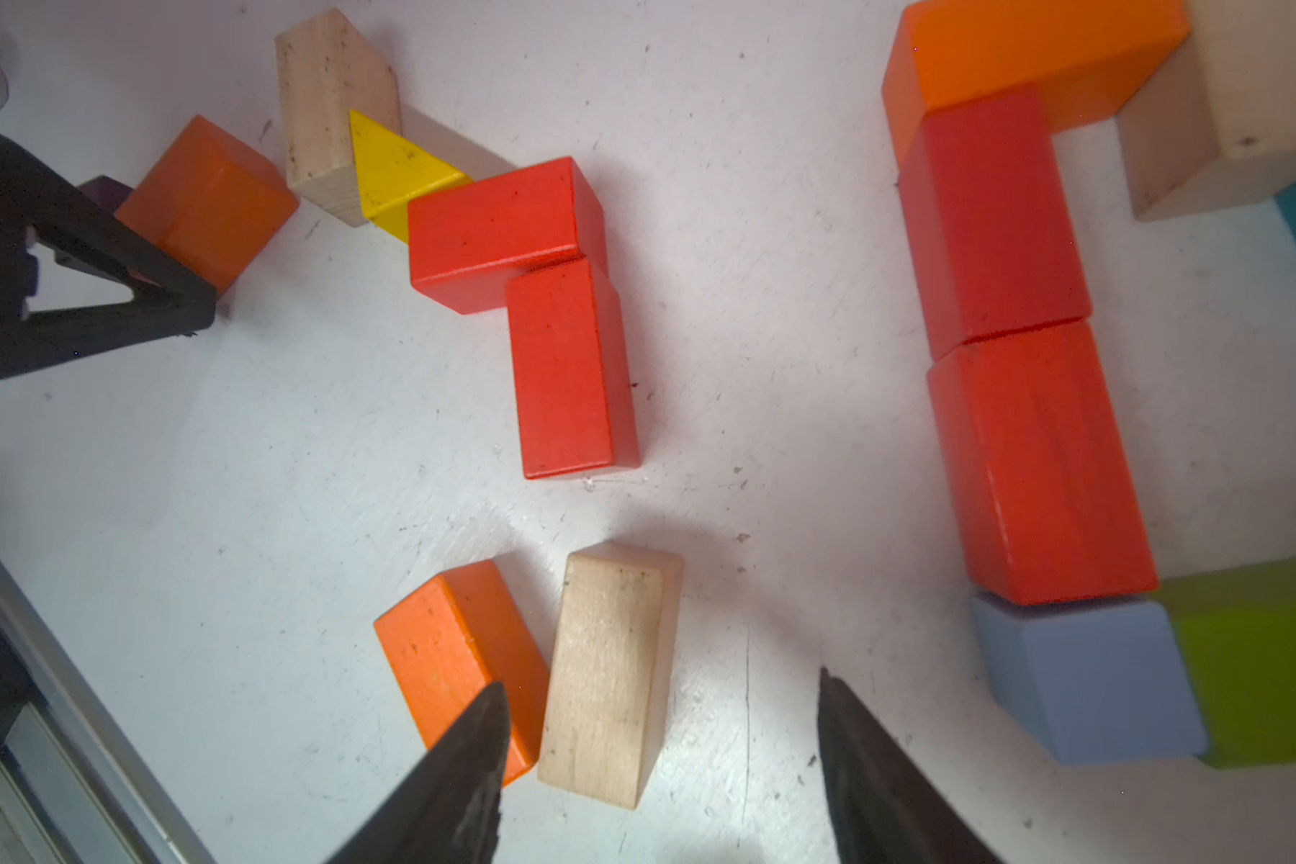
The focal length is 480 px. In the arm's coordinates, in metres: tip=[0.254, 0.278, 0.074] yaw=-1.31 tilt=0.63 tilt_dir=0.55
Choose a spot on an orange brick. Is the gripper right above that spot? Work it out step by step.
Orange brick: at (453, 637)
Spot straight below the gripper: (713, 628)
Gap right in the picture ≈ -0.076 m
Gap up in the picture ≈ -0.001 m
Picture right, in the arm's axes = (cos(yaw), sin(yaw)) = (cos(-1.31), sin(-1.31)) = (0.258, -0.966)
Picture up, in the arm's axes = (-sin(yaw), cos(yaw)) = (0.966, 0.258)
Move = gap right × picture right + gap up × picture up = -0.076 × (0.258, -0.966) + (-0.001) × (0.966, 0.258) = (-0.021, 0.073) m
Goal = tip + move = (0.254, 0.278) + (-0.021, 0.073) = (0.233, 0.351) m
Distance to move = √((-0.021)² + 0.073²) = 0.076 m
Lined up (within 0.02 m)? 0.076 ≥ 0.02, so no
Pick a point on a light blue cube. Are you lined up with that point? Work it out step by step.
Light blue cube: at (1087, 667)
Spot straight below the gripper: (713, 628)
Gap right in the picture ≈ 0.088 m
Gap up in the picture ≈ 0.003 m
Picture right, in the arm's axes = (cos(yaw), sin(yaw)) = (cos(-1.31), sin(-1.31)) = (0.258, -0.966)
Picture up, in the arm's axes = (-sin(yaw), cos(yaw)) = (0.966, 0.258)
Move = gap right × picture right + gap up × picture up = 0.088 × (0.258, -0.966) + 0.003 × (0.966, 0.258) = (0.026, -0.084) m
Goal = tip + move = (0.254, 0.278) + (0.026, -0.084) = (0.280, 0.194) m
Distance to move = √(0.026² + (-0.084)²) = 0.088 m
Lined up (within 0.02 m)? 0.088 ≥ 0.02, so no
